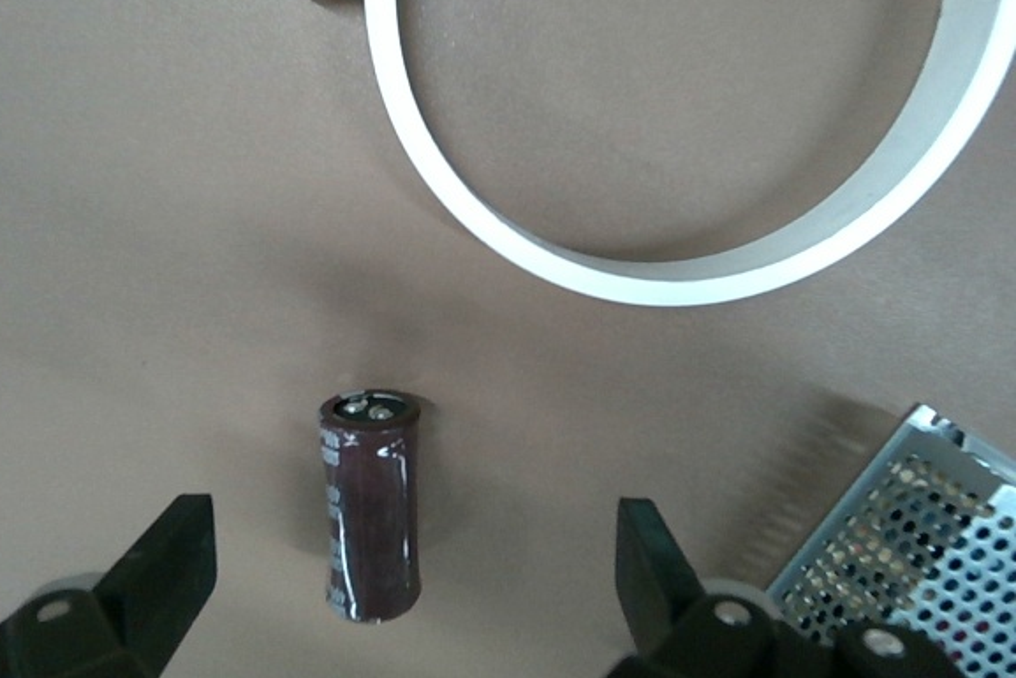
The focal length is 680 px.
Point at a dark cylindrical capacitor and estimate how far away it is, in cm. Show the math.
Location: (368, 427)
Endpoints: (369, 391), (371, 620)
Apparent size = sqrt((371 - 369)^2 + (620 - 391)^2) = 229 px
True size ≈ 6.6 cm
Depth = focal length * true size / apparent size = 680 * 6.6 / 229 = 19.6 cm
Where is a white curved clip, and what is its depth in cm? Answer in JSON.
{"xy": [974, 39], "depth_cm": 17.0}
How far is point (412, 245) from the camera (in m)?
0.202
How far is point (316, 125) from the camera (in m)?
0.196
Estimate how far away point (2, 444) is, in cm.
21.8
